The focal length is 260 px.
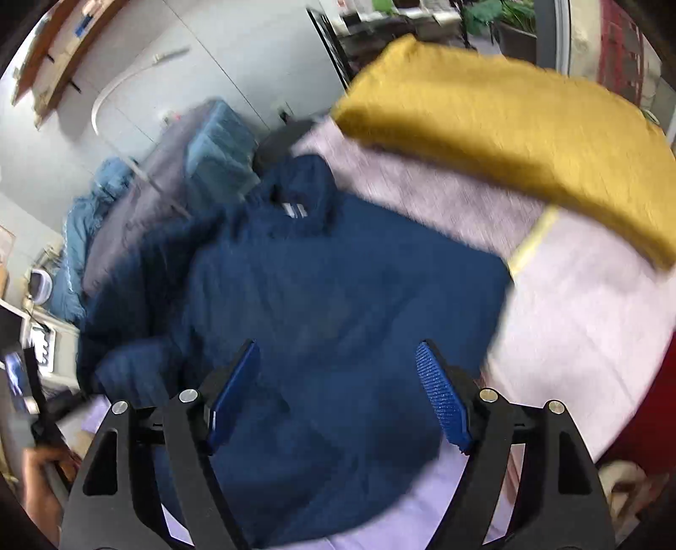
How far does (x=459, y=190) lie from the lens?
1.000 ft

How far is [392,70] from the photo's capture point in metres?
0.314

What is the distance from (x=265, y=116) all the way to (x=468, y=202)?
4.056 ft

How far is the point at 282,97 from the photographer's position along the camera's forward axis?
1.050 metres

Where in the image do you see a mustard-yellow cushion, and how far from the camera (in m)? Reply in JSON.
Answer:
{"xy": [507, 136], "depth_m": 0.221}

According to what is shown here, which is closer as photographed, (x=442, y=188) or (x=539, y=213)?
(x=539, y=213)

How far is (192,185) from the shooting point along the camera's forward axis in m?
0.713

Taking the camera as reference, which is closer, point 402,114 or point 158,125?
point 402,114

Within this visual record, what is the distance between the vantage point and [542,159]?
0.199m

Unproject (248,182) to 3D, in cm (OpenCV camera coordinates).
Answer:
(-33.7, -34.7, 91.1)

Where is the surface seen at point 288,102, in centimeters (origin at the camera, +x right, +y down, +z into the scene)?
(-23.9, -85.7, 108.4)

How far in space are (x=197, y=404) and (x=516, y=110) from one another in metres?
0.398

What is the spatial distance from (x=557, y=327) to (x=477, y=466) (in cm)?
26.2

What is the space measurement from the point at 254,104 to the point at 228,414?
4.544ft

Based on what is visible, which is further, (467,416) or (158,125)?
(158,125)

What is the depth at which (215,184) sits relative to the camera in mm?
796

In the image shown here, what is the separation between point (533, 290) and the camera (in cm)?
23.1

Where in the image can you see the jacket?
[338,275]

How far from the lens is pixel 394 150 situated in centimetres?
37.0
